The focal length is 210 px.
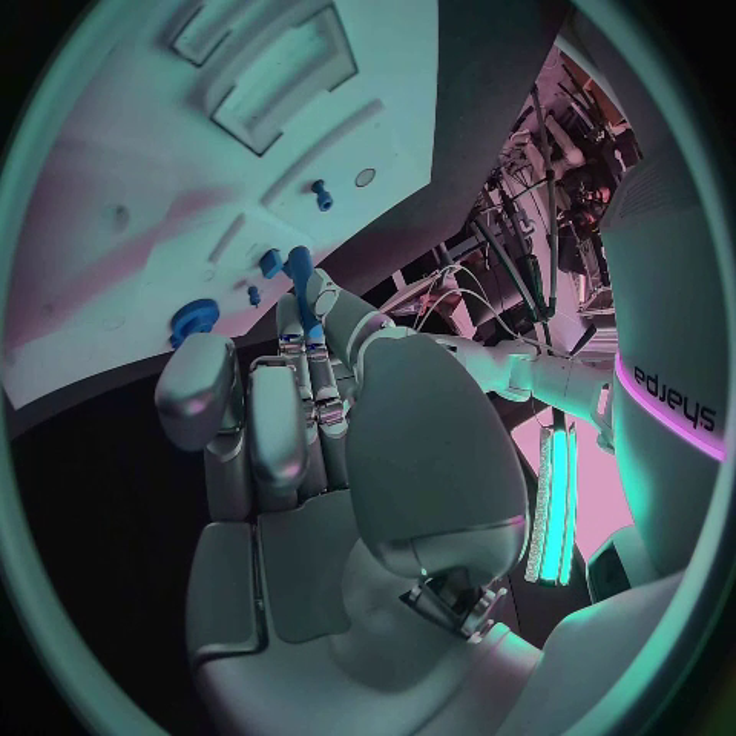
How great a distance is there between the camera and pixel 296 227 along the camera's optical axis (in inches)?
7.25

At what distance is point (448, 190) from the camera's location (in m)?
0.289

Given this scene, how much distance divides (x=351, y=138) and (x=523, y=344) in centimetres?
48.4

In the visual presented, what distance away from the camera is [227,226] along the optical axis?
0.130 metres

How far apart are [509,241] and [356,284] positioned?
2.055 ft

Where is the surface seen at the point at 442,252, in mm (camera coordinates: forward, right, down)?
(1155, 496, -575)

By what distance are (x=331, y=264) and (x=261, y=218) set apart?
19.4cm

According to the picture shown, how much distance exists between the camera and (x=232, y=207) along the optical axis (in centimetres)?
11.8

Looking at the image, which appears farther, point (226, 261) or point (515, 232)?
point (515, 232)

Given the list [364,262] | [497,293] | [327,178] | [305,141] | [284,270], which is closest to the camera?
[305,141]

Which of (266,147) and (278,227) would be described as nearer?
(266,147)

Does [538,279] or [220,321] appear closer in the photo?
[220,321]

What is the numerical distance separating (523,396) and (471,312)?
1.038 meters

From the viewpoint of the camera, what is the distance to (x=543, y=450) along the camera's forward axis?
1.528 feet

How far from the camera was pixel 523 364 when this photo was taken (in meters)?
0.382

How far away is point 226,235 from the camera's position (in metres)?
0.137

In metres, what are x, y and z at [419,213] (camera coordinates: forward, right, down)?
(0.326, 0.102, -0.222)

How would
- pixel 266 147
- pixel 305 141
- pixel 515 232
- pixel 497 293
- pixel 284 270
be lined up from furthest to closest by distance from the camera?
pixel 497 293 → pixel 515 232 → pixel 284 270 → pixel 305 141 → pixel 266 147

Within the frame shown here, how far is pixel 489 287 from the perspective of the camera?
4.033 ft

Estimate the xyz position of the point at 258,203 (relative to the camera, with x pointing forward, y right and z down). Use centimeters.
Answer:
(13.1, -8.3, -10.4)

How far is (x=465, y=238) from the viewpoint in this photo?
113.3 centimetres

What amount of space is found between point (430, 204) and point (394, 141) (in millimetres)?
202

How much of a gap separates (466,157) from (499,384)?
0.355 m
